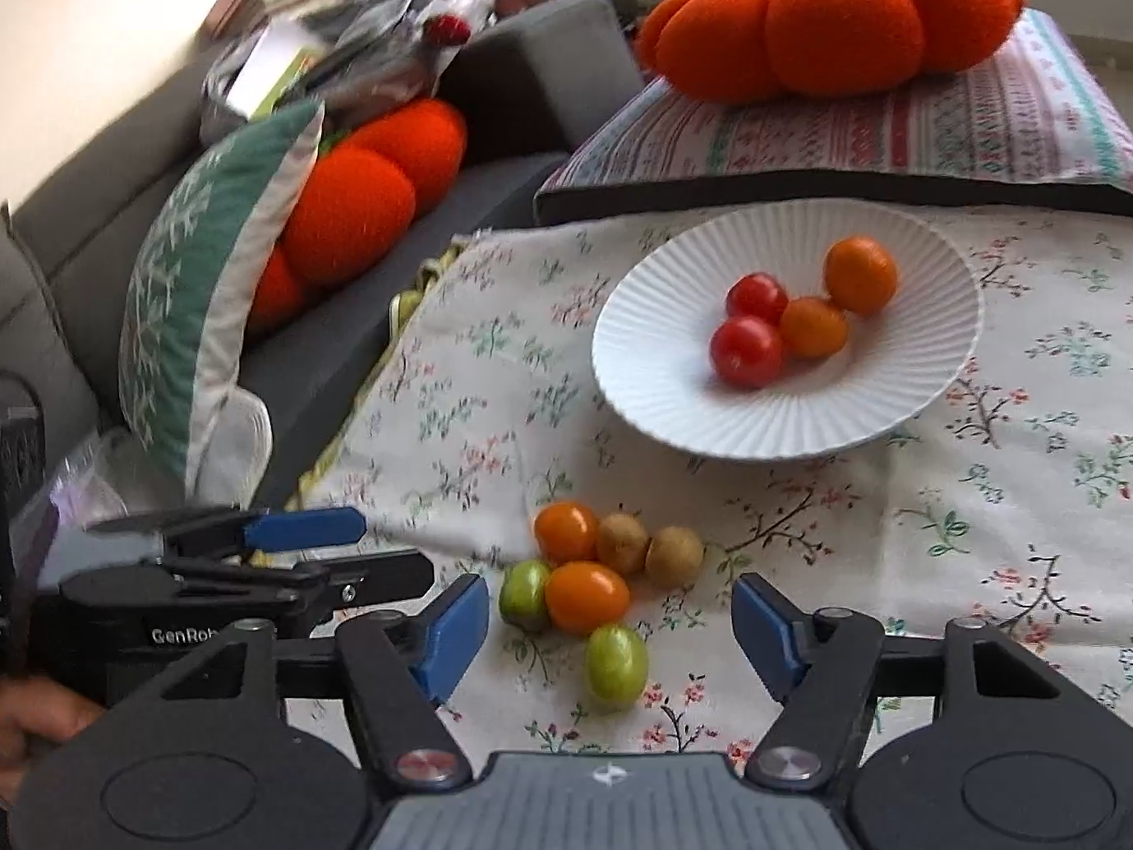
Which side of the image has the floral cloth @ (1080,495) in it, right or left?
Right.
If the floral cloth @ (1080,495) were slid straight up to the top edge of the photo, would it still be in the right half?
Yes.
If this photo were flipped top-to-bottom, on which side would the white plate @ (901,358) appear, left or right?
Right.
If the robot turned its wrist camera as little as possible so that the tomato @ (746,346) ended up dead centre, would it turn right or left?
Right.
